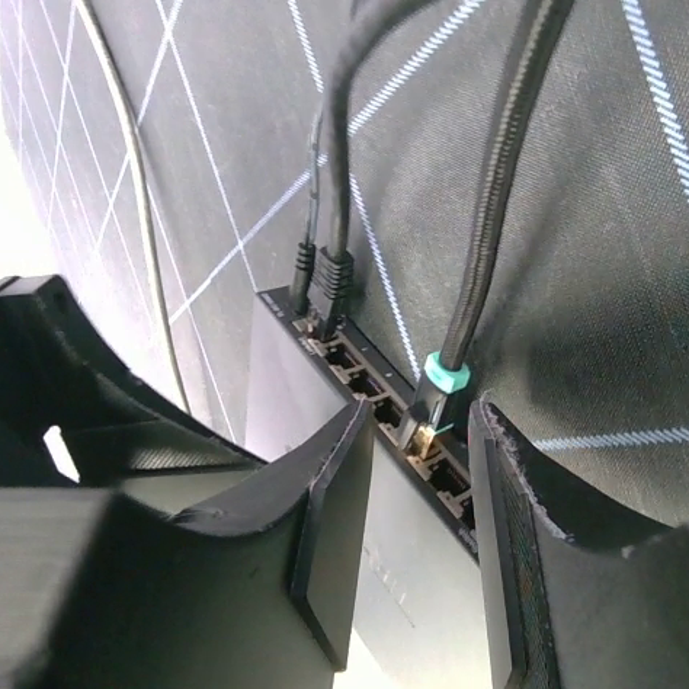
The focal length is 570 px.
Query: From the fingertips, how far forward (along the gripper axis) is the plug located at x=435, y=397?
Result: 0.9 cm.
